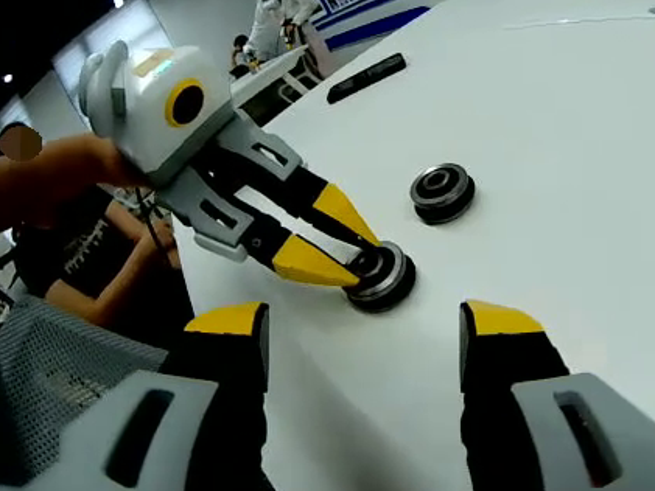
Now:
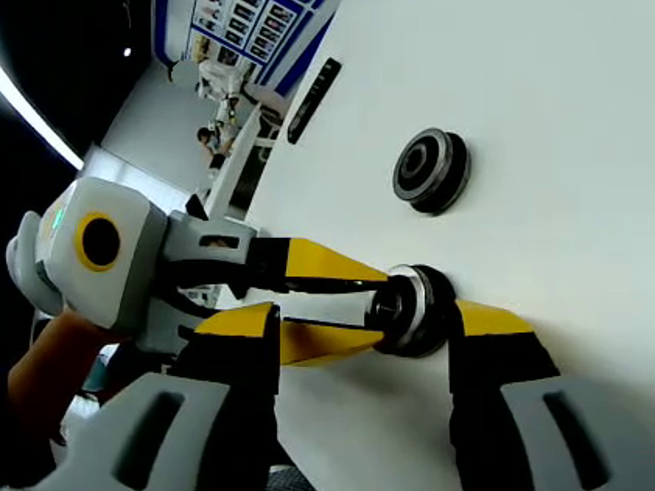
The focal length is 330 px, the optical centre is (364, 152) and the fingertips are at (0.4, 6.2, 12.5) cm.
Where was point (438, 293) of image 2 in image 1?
[406, 274]
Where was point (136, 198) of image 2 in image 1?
[224, 84]
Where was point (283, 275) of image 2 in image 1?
[310, 205]
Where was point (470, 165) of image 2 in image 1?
[471, 204]
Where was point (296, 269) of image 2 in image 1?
[321, 205]
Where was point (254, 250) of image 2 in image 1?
[295, 175]
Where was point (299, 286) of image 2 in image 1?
[313, 222]
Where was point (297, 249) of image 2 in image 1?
[330, 192]
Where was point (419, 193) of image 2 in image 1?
[426, 203]
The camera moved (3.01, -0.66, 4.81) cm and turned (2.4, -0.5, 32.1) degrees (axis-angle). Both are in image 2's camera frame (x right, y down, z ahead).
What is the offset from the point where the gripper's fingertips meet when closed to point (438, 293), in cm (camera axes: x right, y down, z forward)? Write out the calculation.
In image 1: (406, 274)
Lens distortion: too large to triangulate
Depth by eye ≈ 12.3 cm
Right of the camera ≈ 3.0 cm
Down from the camera ≈ 5.8 cm
From the fingertips = (right, down, depth) - fingertips = (3.0, 5.8, 12.3) - (0.4, 6.2, 12.5) = (2.6, -0.4, -0.2) cm
Between the fingers? maybe
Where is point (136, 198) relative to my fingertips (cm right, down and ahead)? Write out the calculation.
In image 1: (224, 84)
Lens distortion: too large to triangulate
Depth by eye ≈ 13.4 cm
Right of the camera ≈ -11.3 cm
Down from the camera ≈ 2.3 cm
From the fingertips = (right, down, depth) - fingertips = (-11.3, 2.3, 13.4) - (0.4, 6.2, 12.5) = (-11.7, -3.9, 0.9) cm
Between the fingers? no
